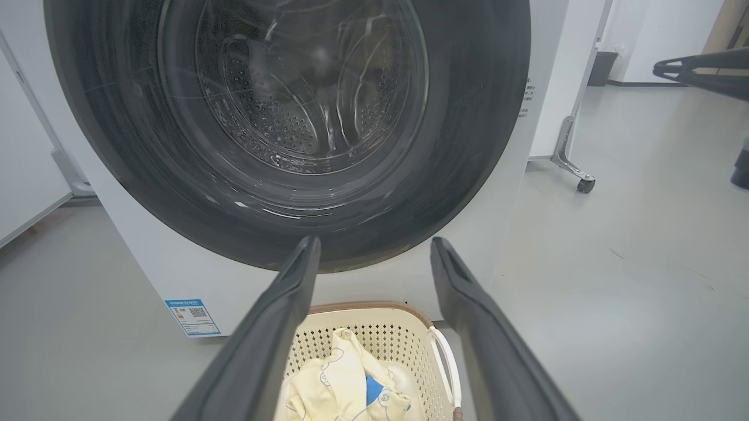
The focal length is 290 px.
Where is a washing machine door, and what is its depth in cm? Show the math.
Position in the image: (468, 146)
Opposite edges: (86, 136), (509, 136)
Size in pixels = 509 − 86 = 423 px
True size ≈ 45.9 cm
Distance = focal length × true size / size in pixels = 290 × 45.9 / 423 = 31.5 cm
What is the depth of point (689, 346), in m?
0.517
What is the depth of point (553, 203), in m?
0.958
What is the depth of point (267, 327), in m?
0.071
